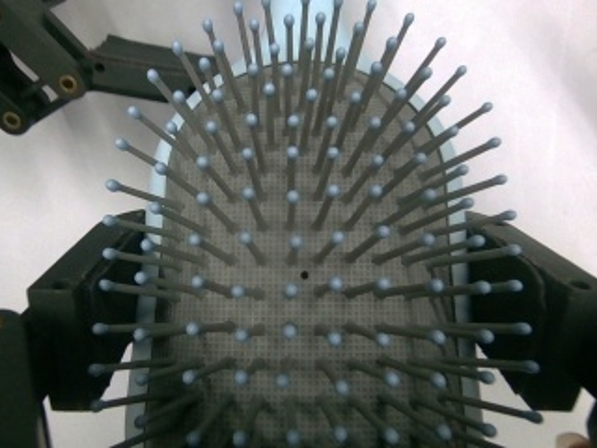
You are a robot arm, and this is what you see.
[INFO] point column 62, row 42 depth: 4.4 inches
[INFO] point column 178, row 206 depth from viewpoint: 3.3 inches
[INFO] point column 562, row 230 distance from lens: 6.1 inches
